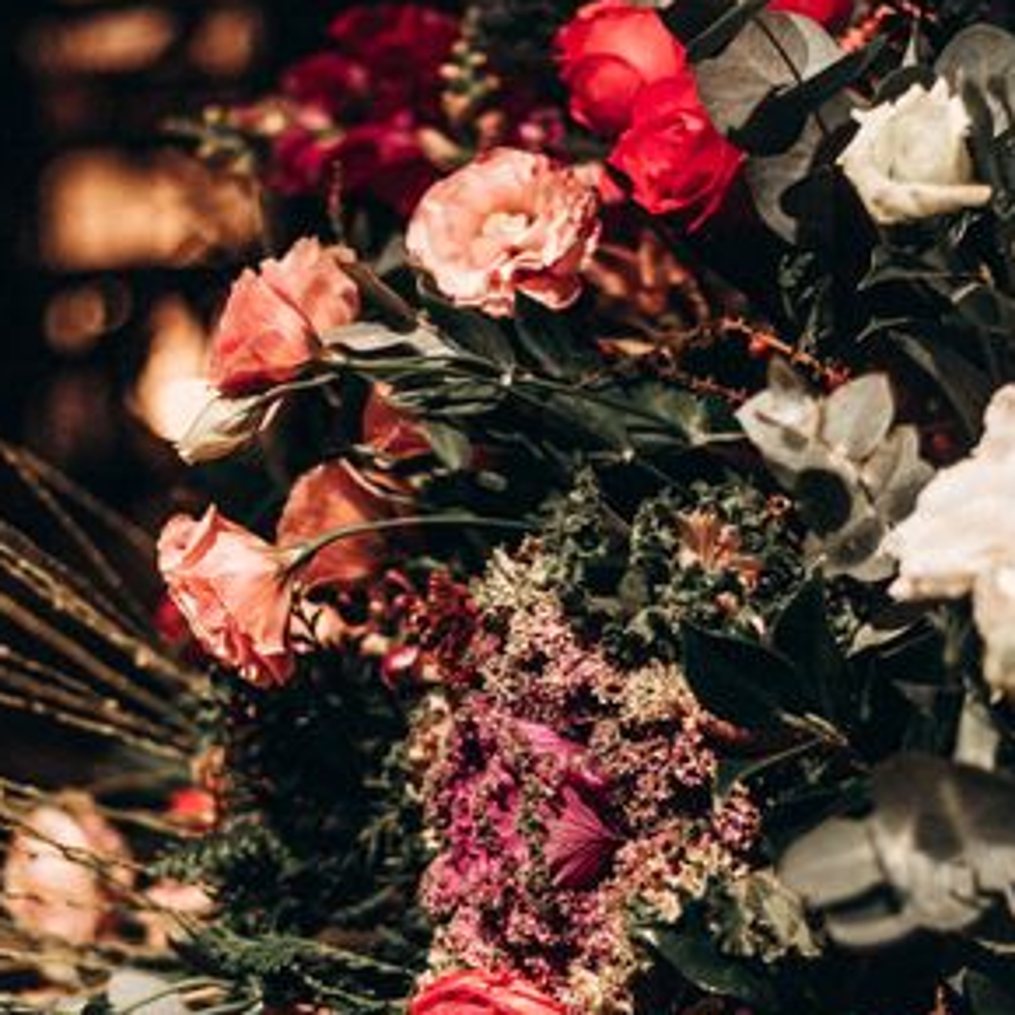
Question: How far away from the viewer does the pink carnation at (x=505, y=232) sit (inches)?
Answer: I'd say 45.4 in.

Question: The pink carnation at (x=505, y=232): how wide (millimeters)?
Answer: Maybe 64 mm.

